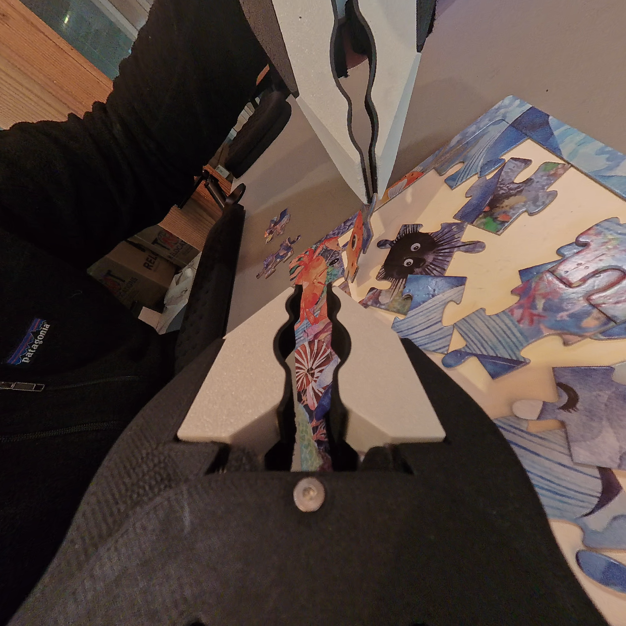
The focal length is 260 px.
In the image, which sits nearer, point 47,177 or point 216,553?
point 216,553

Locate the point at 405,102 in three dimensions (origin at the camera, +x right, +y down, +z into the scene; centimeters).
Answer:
(4.6, -10.5, 13.1)

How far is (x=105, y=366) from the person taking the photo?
0.880 ft

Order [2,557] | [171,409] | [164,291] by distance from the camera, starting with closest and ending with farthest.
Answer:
[171,409]
[2,557]
[164,291]

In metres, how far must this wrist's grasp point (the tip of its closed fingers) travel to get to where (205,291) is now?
0.262

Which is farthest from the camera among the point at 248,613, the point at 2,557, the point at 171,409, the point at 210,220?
the point at 210,220

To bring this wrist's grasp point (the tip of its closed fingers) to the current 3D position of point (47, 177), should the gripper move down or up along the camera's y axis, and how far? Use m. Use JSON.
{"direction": "up", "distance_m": 0.126}

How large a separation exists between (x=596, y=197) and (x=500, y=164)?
2.33 inches

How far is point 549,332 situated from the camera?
0.376 feet

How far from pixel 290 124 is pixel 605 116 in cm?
49.5

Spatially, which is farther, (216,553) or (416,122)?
(416,122)

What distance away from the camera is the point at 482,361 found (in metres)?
0.127

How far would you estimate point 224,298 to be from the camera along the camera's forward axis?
346 mm

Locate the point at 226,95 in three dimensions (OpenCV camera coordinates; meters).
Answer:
(-0.087, -0.218, 0.264)

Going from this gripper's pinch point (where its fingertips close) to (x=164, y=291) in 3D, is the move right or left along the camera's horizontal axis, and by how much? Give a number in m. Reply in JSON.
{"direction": "left", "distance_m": 1.608}

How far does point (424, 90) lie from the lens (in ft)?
0.839

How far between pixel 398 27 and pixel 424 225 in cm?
10.4

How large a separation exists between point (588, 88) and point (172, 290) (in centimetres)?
300.2

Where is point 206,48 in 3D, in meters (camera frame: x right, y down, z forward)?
(-0.093, -0.231, 0.229)

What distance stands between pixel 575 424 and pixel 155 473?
0.138 m

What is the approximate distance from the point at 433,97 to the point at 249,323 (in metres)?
0.280

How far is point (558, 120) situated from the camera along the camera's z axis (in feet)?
0.501

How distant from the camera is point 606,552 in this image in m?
0.082

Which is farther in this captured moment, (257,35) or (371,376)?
(257,35)

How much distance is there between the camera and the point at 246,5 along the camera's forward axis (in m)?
0.120

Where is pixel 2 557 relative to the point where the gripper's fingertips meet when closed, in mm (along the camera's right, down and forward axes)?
(-210, 180, 25)

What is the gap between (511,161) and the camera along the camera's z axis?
0.162 metres
